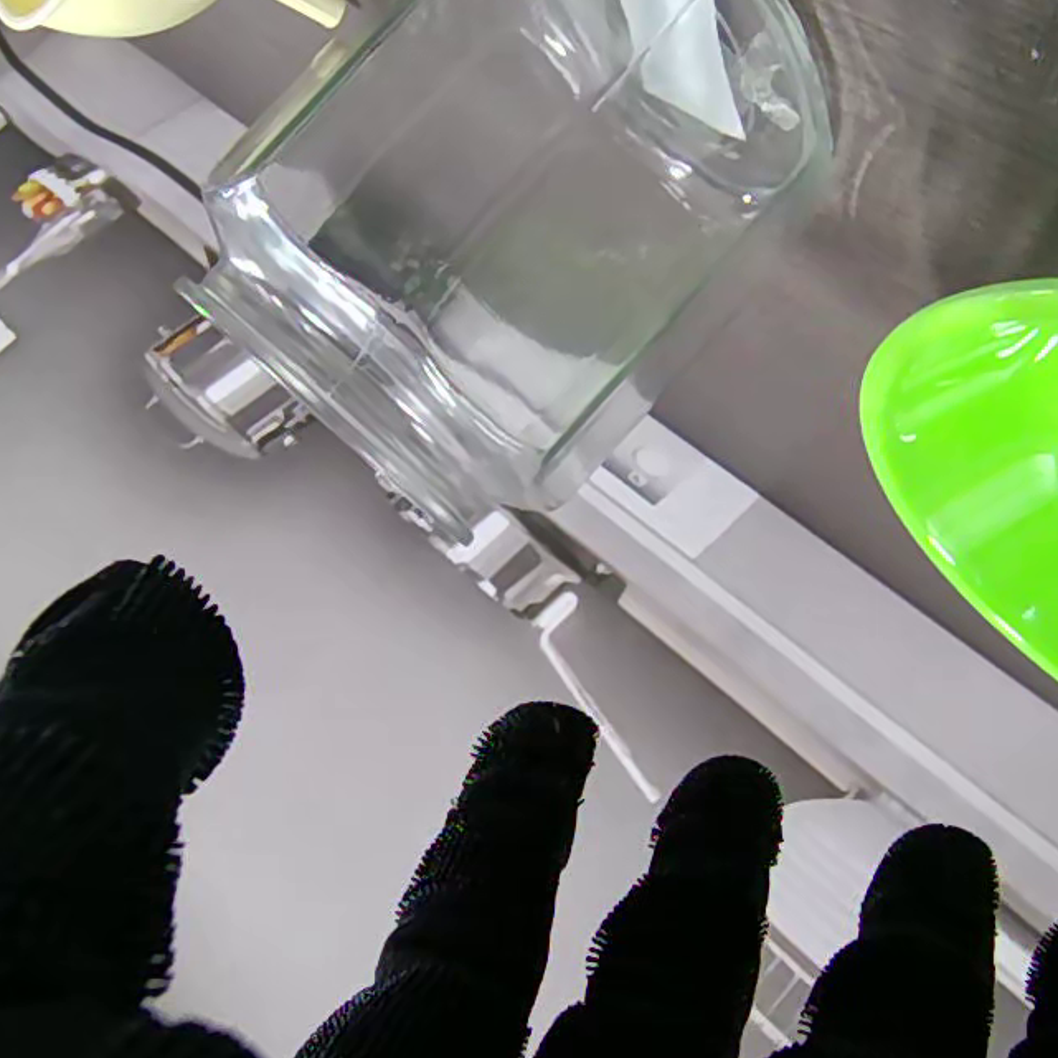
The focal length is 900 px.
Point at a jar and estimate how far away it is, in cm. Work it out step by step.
Pixel: (517, 233)
Edge pixels: (359, 30), (678, 320)
Size in pixels = sqrt((678 - 359)**2 + (320 - 30)**2) = 431 px
Actual size ~ 9.3 cm
Distance = focal length * actual size / size in pixels = 900 * 9.3 / 431 = 19.4 cm
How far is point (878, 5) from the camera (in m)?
0.183
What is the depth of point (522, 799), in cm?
12.6
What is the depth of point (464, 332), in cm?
20.0
